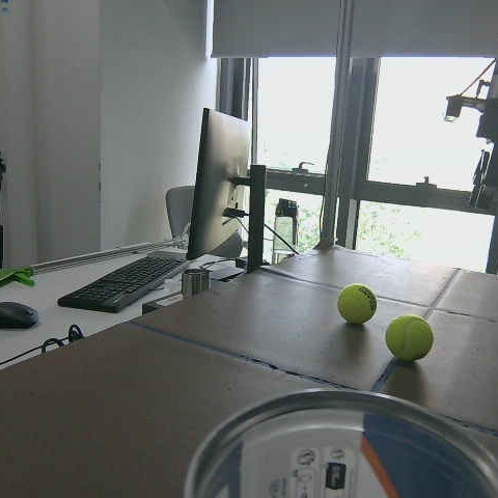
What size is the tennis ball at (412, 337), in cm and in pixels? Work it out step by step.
Actual span: about 6.7 cm
Opposite edges: (385, 337), (433, 337)
Span in the image = 433 - 385 = 48 px
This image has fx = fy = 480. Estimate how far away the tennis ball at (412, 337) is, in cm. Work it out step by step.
Depth = focal length * actual span / span in the image = 480 * 6.7 / 48 = 67.0 cm
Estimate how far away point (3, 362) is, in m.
0.792
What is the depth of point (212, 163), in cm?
103.6
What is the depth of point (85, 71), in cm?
217.5
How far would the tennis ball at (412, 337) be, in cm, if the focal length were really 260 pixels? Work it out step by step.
Depth = focal length * actual span / span in the image = 260 * 6.7 / 48 = 36.3 cm
